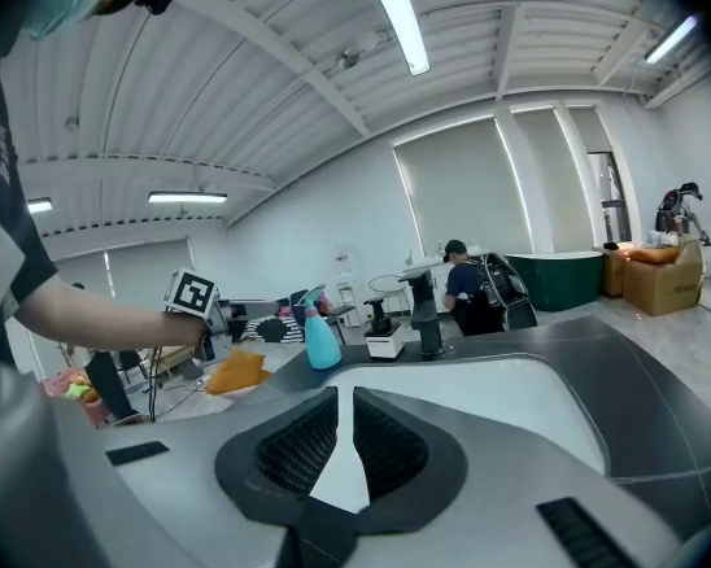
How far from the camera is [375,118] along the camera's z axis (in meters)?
2.332

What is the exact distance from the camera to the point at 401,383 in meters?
0.384

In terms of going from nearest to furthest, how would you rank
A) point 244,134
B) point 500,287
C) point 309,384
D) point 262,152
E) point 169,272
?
point 309,384 < point 500,287 < point 244,134 < point 262,152 < point 169,272

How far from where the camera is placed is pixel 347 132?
8.370 ft

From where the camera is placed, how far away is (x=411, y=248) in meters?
2.791

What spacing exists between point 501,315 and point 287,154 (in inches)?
134.73

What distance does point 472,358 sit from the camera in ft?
1.196

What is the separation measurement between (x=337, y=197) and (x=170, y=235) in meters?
3.511

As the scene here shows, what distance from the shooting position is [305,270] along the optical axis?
359.8cm

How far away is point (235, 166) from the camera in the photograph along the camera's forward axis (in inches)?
97.04

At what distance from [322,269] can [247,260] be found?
6.982 feet

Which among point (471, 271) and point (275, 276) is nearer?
point (471, 271)

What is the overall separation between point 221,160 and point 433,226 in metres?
3.184

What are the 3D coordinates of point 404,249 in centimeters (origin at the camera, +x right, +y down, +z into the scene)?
(71.9, -50.8, 283.7)

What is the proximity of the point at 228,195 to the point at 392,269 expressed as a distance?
11.085ft

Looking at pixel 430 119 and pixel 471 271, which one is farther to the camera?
pixel 430 119

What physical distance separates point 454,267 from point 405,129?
7.632 feet

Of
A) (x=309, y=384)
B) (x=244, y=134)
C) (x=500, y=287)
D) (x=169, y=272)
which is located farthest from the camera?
(x=169, y=272)

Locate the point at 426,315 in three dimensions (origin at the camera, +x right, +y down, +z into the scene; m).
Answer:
(0.130, 0.058, 0.347)

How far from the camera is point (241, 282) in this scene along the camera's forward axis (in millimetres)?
4416

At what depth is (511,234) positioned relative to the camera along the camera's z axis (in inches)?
89.51

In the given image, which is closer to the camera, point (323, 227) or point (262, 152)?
point (262, 152)

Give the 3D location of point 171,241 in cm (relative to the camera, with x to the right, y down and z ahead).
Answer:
(-377.5, -92.1, 306.3)
